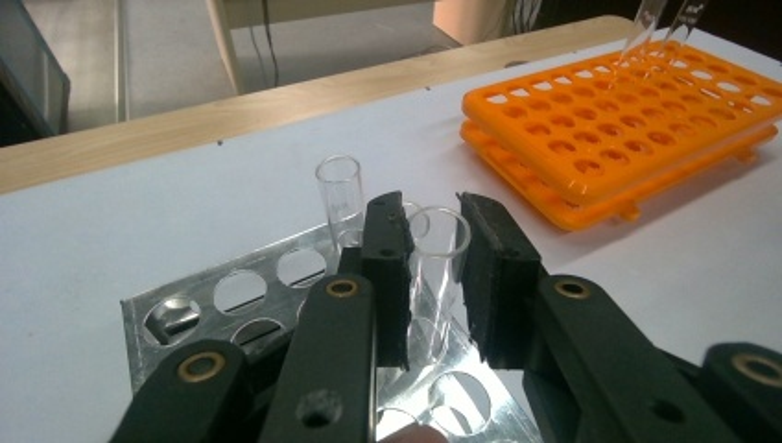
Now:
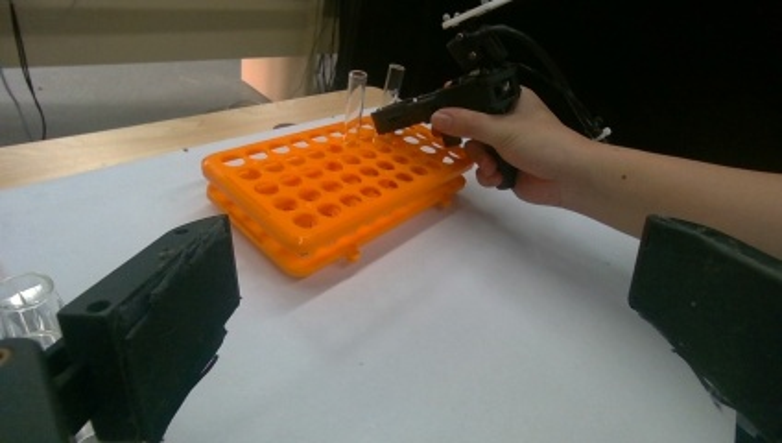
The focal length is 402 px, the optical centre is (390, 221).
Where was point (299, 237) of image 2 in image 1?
[583, 185]
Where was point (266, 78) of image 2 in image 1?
[459, 21]
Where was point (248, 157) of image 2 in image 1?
[509, 94]
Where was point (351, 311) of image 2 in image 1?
[629, 278]
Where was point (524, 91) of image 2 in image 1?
out of view
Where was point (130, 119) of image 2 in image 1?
[336, 67]
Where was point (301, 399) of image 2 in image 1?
hidden
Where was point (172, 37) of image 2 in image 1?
out of view
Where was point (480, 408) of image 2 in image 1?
out of view
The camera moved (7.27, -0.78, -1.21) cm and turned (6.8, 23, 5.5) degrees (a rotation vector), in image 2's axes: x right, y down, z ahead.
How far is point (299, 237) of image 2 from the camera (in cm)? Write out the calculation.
Same point in image 1: (583, 185)
Lens distortion: small
Corrected for the turn = (583, 185) rotated by (-6.8, -23, -5.5) degrees = (407, 225)
Disparity in x = 407 − 299 = 108 px
Pixels from centre = 407 − 390 = 17 px
Depth = (focal length × move right − pixels from centre × move ahead) / disparity = (402 × 7.27 − 17 × (-1.21)) / 108 = (2922.54 − (-20.57)) / 108 = 2943.11 / 108 = 27.3 cm
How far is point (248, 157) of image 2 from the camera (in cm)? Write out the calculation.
Same point in image 1: (509, 94)
Lens distortion: small
Corrected for the turn = (509, 94) rotated by (-6.8, -23, -5.5) degrees = (333, 146)
Disparity in x = 333 − 248 = 85 px
Pixels from centre = 333 − 390 = -57 px
Depth = (focal length × move right − pixels from centre × move ahead) / disparity = (402 × 7.27 − (-57) × (-1.21)) / 85 = (2922.54 − 68.97) / 85 = 2853.57 / 85 = 33.6 cm
